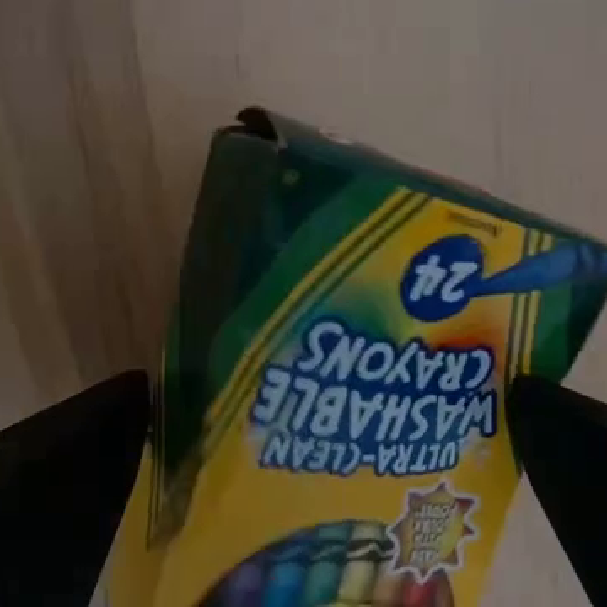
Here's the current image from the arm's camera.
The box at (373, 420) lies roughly 2.1 centimeters from the fingertips.
